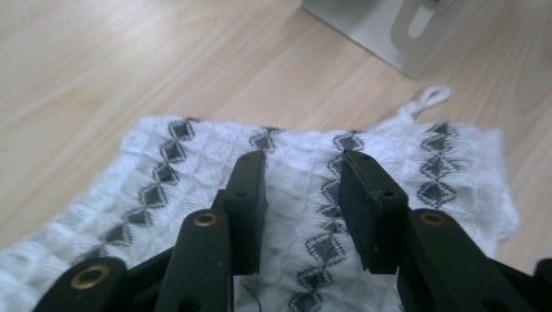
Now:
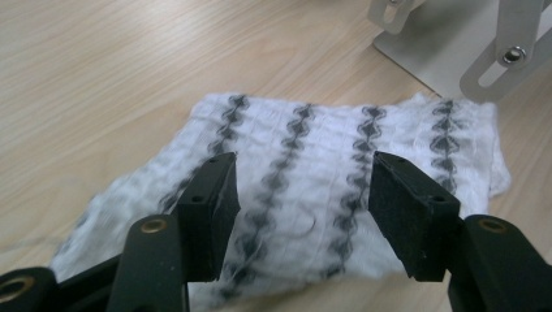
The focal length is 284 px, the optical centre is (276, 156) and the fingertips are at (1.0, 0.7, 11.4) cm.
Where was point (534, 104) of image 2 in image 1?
[475, 56]
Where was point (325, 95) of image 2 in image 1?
[249, 65]
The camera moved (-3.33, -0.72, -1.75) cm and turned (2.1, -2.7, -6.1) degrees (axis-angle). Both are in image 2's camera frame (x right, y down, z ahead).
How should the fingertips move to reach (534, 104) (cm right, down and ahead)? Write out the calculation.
Same point in image 1: (475, 56)
Lens distortion: small
With the camera's turn undone = (475, 56) rotated by (-2.1, 2.7, 6.1) degrees = (503, 87)
Parallax in x = 503 − 534 = -31 px
Pixels from centre = 503 − 276 = 227 px
Depth = (focal length × move right − pixels from centre × move ahead) / parallax = (284 × (-3.33) − 227 × (-1.75)) / (-31) = (-945.72 − (-397.25)) / (-31) = -548.47 / (-31) = 17.7 cm
Right of the camera ≈ 16.3 cm
Down from the camera ≈ -3.3 cm
From the fingertips = (right, down, depth) − fingertips = (16.3, -3.3, 17.7) − (1.0, 0.7, 11.4) = (15.3, -4.0, 6.3) cm
Between the fingers? no
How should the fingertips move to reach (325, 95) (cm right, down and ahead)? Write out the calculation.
Same point in image 1: (249, 65)
Lens distortion: small
With the camera's turn undone = (249, 65) rotated by (-2.1, 2.7, 6.1) degrees = (272, 75)
Parallax in x = 272 − 325 = -53 px
Pixels from centre = 272 − 276 = -4 px
Depth = (focal length × move right − pixels from centre × move ahead) / parallax = (284 × (-3.33) − (-4) × (-1.75)) / (-53) = (-945.72 − 7) / (-53) = -952.72 / (-53) = 18.0 cm
Right of the camera = (x − centre x) × depth / focal length = (325 − 276) × 18.0 / 284 = 3.1 cm
Down from the camera = (y − centre y) × depth / focal length = (95 − 156) × 18.0 / 284 = -3.9 cm
From the fingertips = (right, down, depth) − fingertips = (3.1, -3.9, 18.0) − (1.0, 0.7, 11.4) = (2.1, -4.6, 6.6) cm
Between the fingers? no
